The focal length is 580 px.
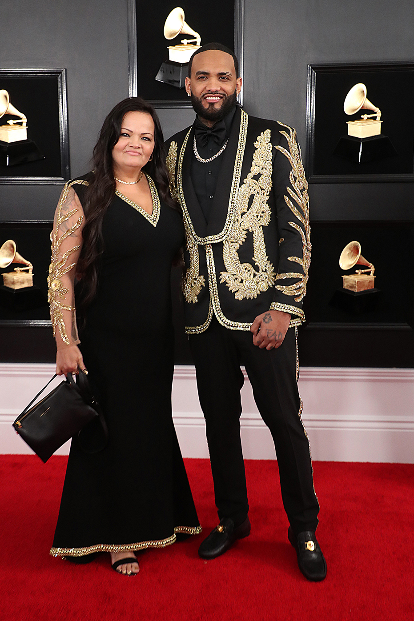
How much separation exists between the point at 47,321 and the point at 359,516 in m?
1.85

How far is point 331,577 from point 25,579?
1097 mm

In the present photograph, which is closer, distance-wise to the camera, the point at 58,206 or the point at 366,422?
the point at 58,206

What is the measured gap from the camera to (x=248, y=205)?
6.71 ft

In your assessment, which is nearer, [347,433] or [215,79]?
[215,79]

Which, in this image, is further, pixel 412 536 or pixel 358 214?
pixel 358 214

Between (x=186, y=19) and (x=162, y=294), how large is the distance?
1569 mm

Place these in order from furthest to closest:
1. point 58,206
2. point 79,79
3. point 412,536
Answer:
point 79,79 > point 412,536 > point 58,206

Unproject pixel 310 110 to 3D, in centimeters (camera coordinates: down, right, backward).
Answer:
(-100, 51, -290)

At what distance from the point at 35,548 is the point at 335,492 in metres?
1.36

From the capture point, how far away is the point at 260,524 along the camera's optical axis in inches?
96.4

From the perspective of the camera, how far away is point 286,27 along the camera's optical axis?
2826 mm

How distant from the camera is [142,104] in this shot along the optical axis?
2032 millimetres

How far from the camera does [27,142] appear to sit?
3.02 meters

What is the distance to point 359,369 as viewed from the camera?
3085mm

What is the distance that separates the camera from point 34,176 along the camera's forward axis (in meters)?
3.05

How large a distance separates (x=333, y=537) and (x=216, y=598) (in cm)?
61

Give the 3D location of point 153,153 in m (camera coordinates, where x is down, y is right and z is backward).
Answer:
(-0.58, -0.20, -2.14)

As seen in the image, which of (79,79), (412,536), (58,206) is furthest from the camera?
(79,79)

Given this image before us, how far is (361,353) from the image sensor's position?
3087 mm

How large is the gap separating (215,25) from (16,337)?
1.92 meters

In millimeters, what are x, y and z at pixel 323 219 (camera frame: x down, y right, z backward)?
(-465, 596, -2982)

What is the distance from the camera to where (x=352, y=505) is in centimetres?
261
